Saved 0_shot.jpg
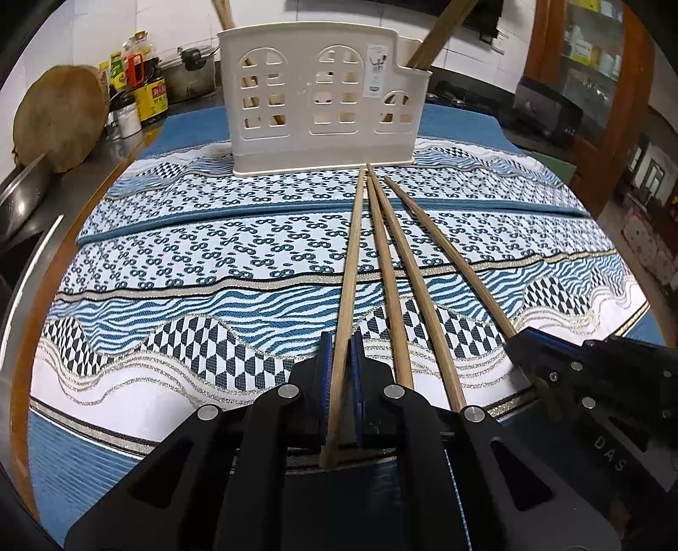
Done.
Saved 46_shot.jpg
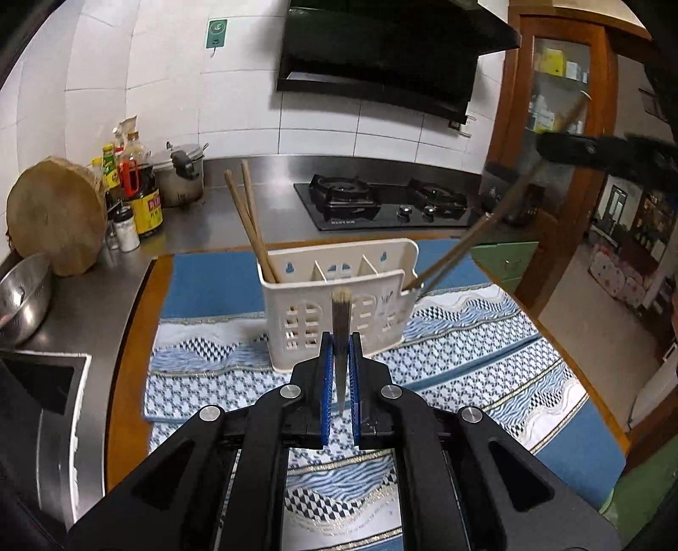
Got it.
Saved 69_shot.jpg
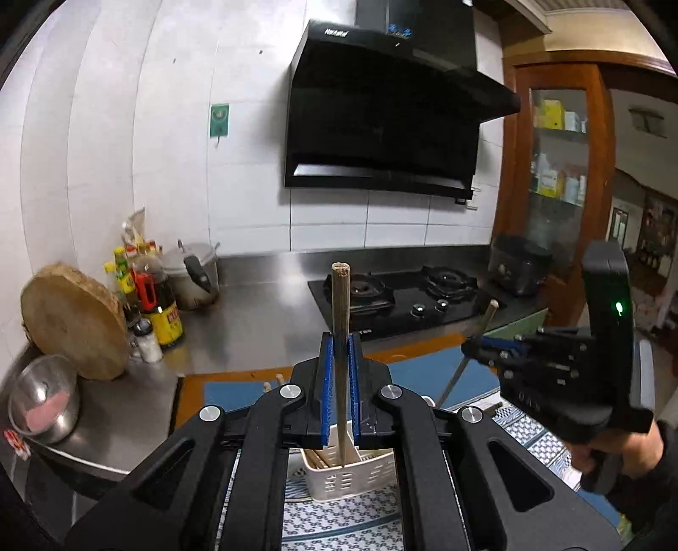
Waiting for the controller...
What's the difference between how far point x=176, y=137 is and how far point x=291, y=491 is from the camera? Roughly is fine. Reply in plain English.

Depth difference is 44 centimetres.

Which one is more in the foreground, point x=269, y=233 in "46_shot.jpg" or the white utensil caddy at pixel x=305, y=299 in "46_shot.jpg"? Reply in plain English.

The nearer one is the white utensil caddy at pixel x=305, y=299 in "46_shot.jpg".

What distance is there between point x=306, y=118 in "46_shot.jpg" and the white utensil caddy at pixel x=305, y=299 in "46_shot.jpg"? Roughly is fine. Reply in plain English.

~93 centimetres

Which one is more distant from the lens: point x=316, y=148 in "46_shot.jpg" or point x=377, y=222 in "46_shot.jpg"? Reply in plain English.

Point x=316, y=148 in "46_shot.jpg" is more distant.

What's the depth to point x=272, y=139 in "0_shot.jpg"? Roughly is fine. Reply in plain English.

I'd say 20 centimetres.

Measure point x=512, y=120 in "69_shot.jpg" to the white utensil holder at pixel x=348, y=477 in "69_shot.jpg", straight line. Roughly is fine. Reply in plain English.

169 centimetres

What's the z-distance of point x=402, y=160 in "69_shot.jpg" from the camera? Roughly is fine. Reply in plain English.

Around 98 centimetres.

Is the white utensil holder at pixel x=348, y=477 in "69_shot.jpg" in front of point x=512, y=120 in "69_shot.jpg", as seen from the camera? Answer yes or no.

yes

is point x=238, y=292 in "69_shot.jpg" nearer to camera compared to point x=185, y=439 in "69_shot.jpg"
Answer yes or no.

no

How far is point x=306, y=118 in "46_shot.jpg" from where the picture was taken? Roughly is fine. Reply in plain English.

Point x=306, y=118 in "46_shot.jpg" sits about 90 centimetres away.

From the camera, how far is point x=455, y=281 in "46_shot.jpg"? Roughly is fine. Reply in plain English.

Around 52 centimetres.

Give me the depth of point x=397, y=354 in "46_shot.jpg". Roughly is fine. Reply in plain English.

Roughly 36 centimetres from the viewpoint.

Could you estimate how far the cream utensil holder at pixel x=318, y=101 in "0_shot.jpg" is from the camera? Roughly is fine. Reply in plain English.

I'd say 18 centimetres.

